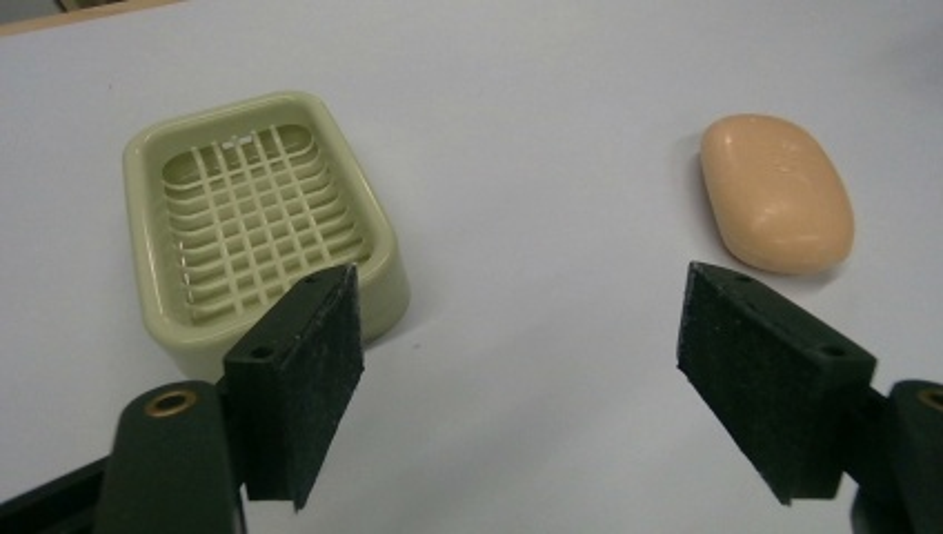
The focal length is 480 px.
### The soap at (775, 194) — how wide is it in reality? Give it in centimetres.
Approx. 5.6 cm.

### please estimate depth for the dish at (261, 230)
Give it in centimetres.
Approx. 19.2 cm.

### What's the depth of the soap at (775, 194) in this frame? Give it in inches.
Approx. 7.8 in.

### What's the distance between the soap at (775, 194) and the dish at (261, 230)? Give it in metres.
Approx. 0.210 m.

